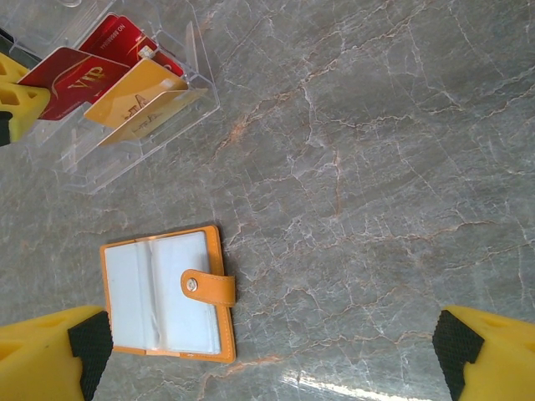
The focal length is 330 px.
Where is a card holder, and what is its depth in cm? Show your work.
Position in the image: (170, 291)
Edges: (162, 236), (180, 356)
Size in the image = √((180 - 162)² + (356 - 236)²) = 121 px
True size ≈ 10.1 cm
Distance = focal length · true size / size in the image = 330 · 10.1 / 121 = 27.5 cm
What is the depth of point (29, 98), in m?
0.202
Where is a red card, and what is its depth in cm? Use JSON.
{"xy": [73, 74], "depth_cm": 21.3}
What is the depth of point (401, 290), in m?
0.186
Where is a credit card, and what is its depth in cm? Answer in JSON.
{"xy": [147, 79], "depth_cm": 24.3}
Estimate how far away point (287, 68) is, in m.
0.229
